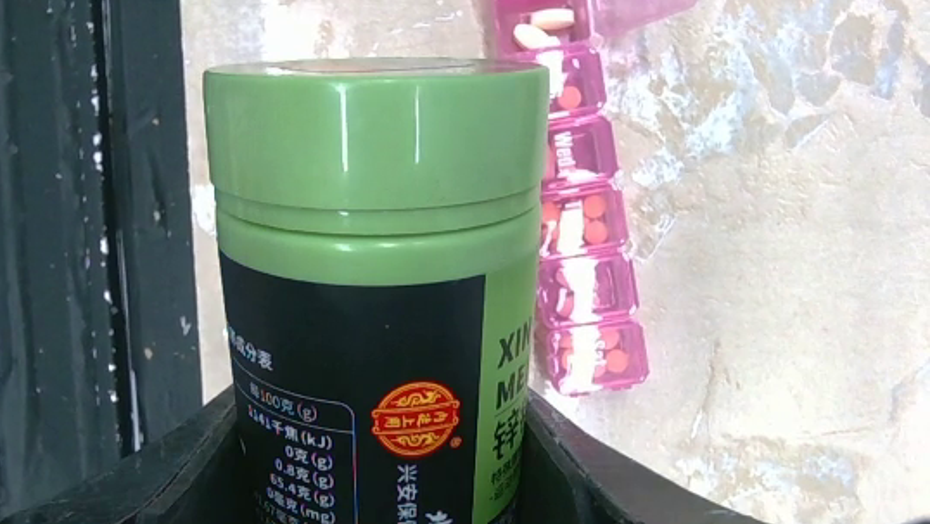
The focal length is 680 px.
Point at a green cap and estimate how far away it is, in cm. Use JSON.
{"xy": [325, 135], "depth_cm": 7.9}
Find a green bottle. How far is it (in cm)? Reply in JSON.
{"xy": [374, 180], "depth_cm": 8.0}
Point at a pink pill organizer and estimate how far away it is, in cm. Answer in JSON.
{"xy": [590, 336], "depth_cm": 28.4}
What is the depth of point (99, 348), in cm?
32.2
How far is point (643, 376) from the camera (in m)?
0.28
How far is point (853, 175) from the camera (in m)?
0.29
